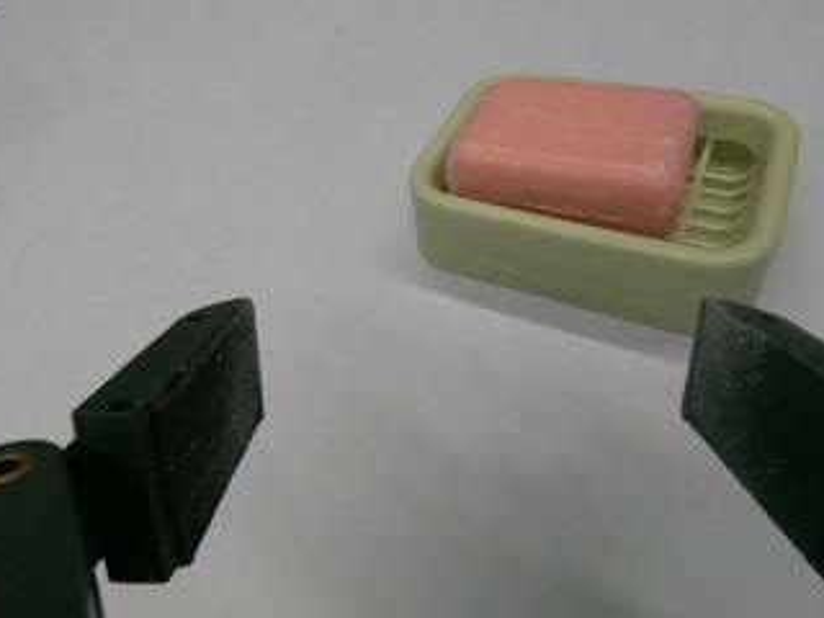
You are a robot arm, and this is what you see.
pos of the pink soap bar relative to cam, x right, y down, z forward, in cm -> 4.6, -5.0, 17.7
